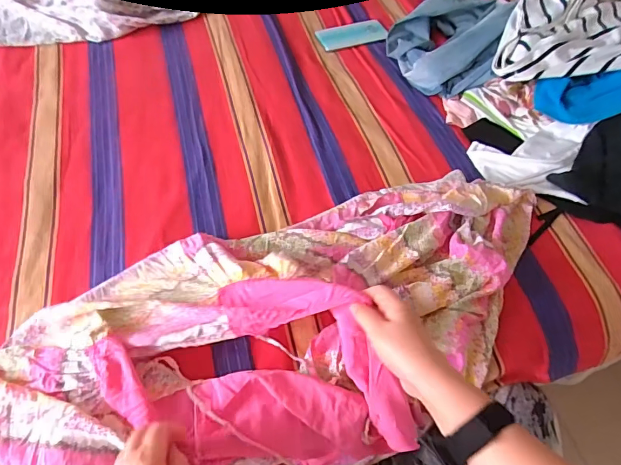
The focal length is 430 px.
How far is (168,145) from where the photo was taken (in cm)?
73.3

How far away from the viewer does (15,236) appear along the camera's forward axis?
0.61 m

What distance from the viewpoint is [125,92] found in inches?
31.68

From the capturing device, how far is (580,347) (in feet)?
1.96

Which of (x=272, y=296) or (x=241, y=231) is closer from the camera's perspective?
(x=272, y=296)

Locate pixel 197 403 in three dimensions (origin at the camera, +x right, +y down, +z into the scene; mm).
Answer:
(-128, 194, 484)

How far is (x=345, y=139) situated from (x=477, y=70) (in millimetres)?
295

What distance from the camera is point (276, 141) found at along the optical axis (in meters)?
0.75

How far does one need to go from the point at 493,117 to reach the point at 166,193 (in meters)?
0.59

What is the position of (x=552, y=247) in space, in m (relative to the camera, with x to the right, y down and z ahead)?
(0.374, 0.023, 0.661)

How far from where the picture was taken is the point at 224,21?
0.95m

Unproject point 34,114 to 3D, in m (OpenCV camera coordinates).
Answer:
(-0.492, -0.210, 0.762)

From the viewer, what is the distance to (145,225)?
2.086 feet

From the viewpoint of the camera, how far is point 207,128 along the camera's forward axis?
75.7 centimetres

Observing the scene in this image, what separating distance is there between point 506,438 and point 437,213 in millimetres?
345

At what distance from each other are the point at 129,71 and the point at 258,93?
10.25 inches

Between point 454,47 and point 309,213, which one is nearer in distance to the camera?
point 309,213

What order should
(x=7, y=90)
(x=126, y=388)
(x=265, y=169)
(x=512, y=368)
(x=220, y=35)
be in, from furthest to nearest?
(x=220, y=35), (x=7, y=90), (x=265, y=169), (x=512, y=368), (x=126, y=388)

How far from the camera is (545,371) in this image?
0.57 meters

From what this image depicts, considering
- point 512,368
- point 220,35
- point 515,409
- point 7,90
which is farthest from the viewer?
point 220,35

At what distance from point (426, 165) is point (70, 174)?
589mm

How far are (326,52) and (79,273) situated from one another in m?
0.65

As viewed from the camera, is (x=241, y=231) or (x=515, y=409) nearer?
(x=515, y=409)
